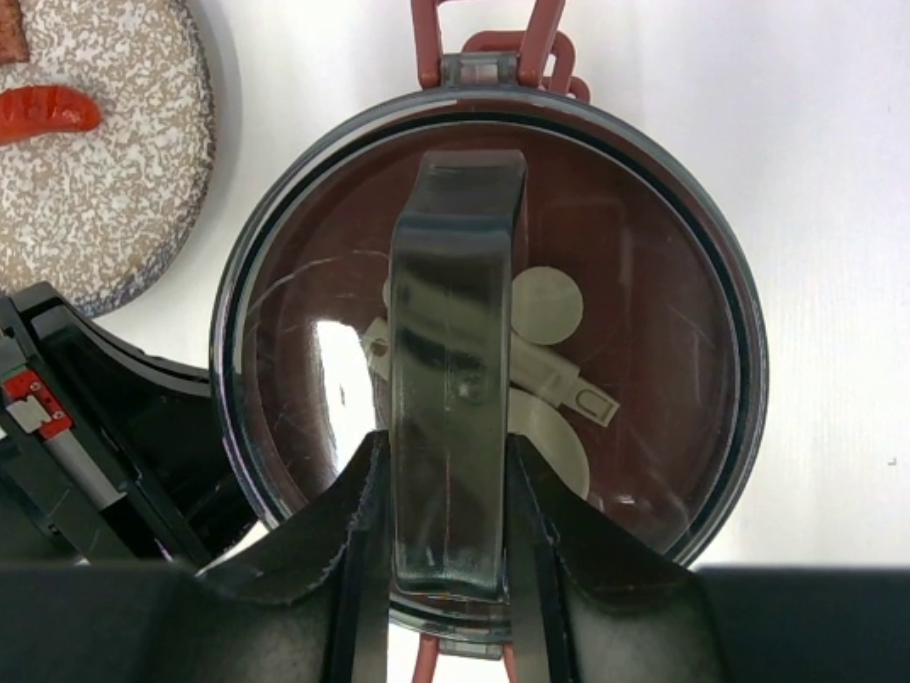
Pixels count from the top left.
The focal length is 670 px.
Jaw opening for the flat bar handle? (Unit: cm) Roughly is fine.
2 cm
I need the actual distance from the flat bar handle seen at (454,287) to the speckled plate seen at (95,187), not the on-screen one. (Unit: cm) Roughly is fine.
41 cm
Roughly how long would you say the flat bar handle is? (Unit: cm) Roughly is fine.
10 cm
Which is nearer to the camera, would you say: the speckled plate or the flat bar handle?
The flat bar handle
